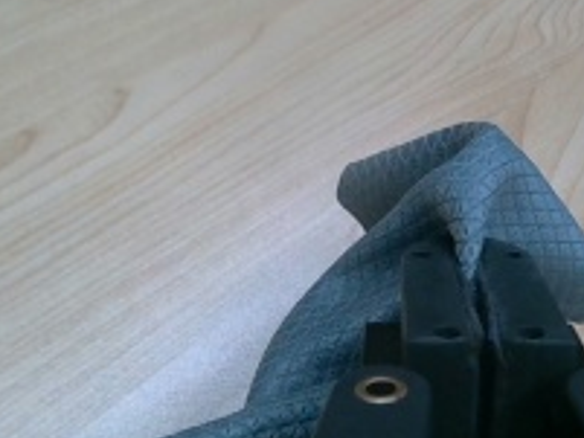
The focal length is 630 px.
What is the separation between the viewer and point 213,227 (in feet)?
0.652

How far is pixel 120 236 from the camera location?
0.195m

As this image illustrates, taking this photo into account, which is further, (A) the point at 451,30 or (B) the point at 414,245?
(A) the point at 451,30

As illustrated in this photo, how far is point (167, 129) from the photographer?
22.4 centimetres

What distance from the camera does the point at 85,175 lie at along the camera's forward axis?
0.210m

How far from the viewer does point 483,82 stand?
9.89 inches

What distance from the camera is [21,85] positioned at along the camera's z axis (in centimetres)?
23.3

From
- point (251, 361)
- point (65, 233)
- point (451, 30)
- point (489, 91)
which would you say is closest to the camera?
point (251, 361)

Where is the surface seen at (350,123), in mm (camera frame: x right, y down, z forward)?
(22, -35, 232)

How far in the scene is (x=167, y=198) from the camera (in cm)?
20.6

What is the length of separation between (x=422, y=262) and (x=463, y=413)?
0.105 feet

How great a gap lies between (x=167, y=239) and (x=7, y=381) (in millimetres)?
56

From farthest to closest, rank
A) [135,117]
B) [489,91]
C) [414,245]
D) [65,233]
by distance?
[489,91]
[135,117]
[65,233]
[414,245]

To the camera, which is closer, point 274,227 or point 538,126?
point 274,227

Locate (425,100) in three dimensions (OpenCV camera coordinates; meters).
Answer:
(0.052, -0.046, 0.242)

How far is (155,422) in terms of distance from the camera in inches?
6.32

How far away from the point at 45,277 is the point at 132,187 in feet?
0.126

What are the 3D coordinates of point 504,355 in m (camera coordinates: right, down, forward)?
(0.026, 0.017, 0.074)

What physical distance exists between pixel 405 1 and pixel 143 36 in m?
0.113

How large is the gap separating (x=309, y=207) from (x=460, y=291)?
11.8 cm

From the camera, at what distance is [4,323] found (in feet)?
0.580

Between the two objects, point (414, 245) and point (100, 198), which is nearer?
point (414, 245)
